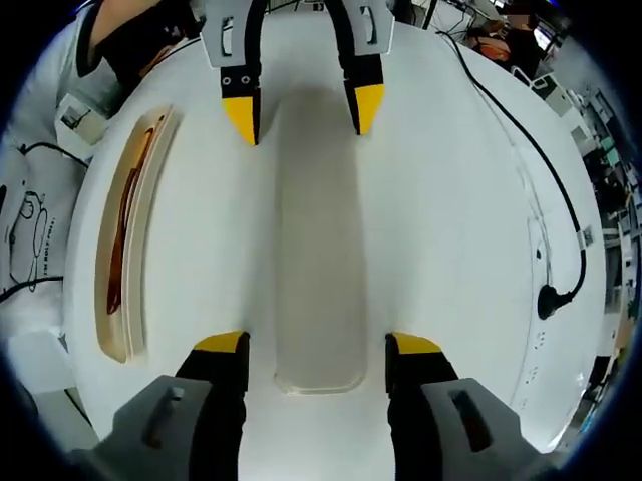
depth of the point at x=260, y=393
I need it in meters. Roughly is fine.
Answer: 0.11
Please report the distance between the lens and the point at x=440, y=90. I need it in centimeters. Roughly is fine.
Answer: 17
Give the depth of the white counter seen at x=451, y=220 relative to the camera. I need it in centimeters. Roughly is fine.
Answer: 14
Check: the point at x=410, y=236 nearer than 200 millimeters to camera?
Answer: yes
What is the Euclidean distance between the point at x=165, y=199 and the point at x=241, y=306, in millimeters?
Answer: 110
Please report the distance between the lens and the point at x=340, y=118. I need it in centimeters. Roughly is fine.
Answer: 16
